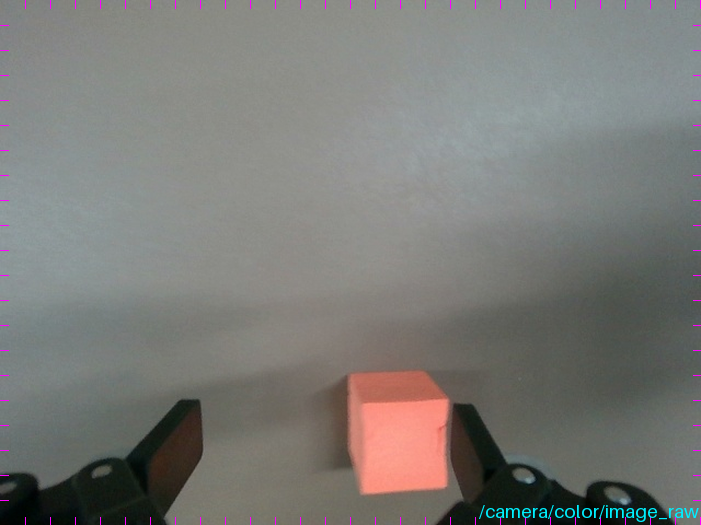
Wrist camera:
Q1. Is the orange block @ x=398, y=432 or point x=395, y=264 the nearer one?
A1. The nearer one is the orange block @ x=398, y=432.

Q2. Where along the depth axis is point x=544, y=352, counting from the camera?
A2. It's roughly 34.3 cm from the lens.

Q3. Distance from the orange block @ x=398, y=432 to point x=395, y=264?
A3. Looks like 12.0 cm.

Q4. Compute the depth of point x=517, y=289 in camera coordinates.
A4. Point x=517, y=289 sits about 33.5 cm away.

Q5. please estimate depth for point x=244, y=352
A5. Point x=244, y=352 sits about 31.4 cm away.

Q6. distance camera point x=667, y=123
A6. Its depth is about 33.8 cm.

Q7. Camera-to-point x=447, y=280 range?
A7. I'd say 32.7 cm.

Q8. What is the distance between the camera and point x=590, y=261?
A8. I'd estimate 34.1 cm.

